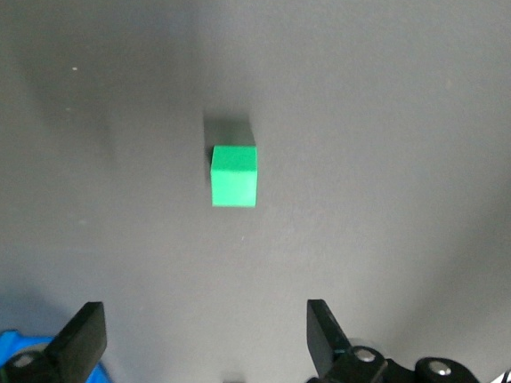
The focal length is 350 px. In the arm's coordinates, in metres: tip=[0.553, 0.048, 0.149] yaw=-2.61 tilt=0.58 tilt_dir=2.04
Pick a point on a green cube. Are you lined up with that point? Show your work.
Green cube: pixel (235, 163)
Spot straight below the gripper: (220, 176)
Offset right in the picture ≈ 0.012 m
Offset up in the picture ≈ 0.006 m
Picture right, in the arm's axes = (cos(yaw), sin(yaw)) = (cos(-2.61), sin(-2.61)) = (-0.862, -0.507)
Picture up, in the arm's axes = (-sin(yaw), cos(yaw)) = (0.507, -0.862)
Move = offset right × picture right + offset up × picture up = 0.012 × (-0.862, -0.507) + 0.006 × (0.507, -0.862) = (-0.007, -0.011) m
Goal = tip + move = (0.553, 0.048) + (-0.007, -0.011) = (0.546, 0.037) m
Length of the move = √((-0.007)² + (-0.011)²) = 0.013 m
Lined up (within 0.02 m)? 0.013 < 0.02, so yes
